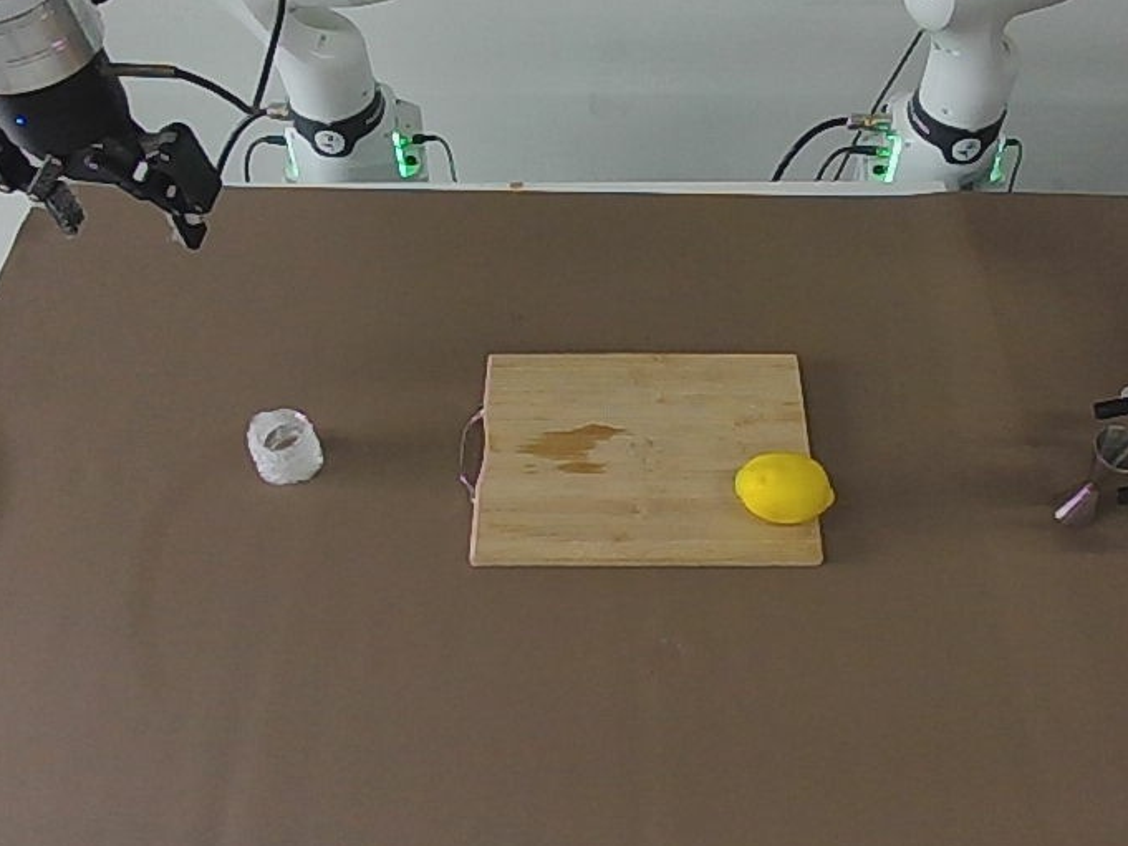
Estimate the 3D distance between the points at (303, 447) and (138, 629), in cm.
21.5
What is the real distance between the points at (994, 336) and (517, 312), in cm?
52.7
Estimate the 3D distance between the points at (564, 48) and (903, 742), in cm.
136.8
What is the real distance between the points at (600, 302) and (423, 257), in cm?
21.7
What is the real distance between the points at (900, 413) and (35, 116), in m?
0.809
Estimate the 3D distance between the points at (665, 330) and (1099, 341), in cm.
47.6
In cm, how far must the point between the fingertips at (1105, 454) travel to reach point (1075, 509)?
8.7
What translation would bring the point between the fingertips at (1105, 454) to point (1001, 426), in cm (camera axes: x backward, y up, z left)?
-12.6, 2.0, 4.8
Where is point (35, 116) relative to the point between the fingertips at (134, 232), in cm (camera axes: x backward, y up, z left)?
14.7, 4.6, -1.3
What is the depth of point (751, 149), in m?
2.024
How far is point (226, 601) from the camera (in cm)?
92.9
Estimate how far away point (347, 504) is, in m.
0.993
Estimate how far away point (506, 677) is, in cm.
89.1
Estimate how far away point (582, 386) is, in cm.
105.6
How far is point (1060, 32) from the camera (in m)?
1.821
